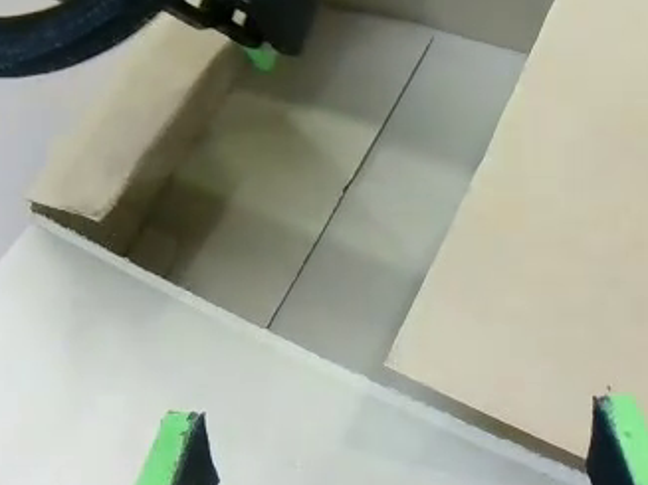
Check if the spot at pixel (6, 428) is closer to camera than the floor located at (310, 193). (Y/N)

Y

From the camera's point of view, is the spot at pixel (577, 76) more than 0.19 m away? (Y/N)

Y

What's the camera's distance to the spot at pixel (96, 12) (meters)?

It's 0.192 m away.

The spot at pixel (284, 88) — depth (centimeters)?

It's roughly 48.2 cm from the lens.

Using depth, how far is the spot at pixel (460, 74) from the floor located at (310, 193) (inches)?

Close to 4.9 in.

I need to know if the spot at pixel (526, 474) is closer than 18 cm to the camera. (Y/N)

N

